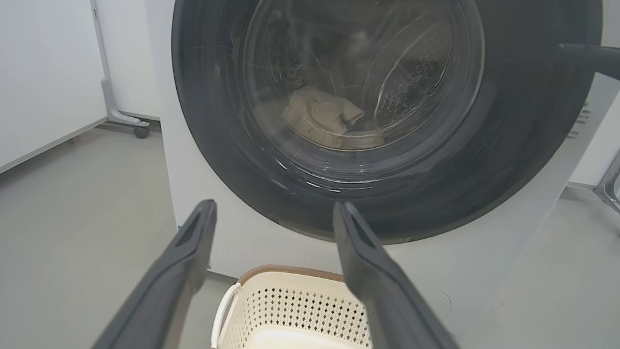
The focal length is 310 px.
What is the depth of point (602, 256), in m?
0.79
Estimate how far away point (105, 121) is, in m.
1.49
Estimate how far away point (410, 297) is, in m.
0.06
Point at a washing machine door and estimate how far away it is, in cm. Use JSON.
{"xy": [523, 122], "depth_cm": 33.0}
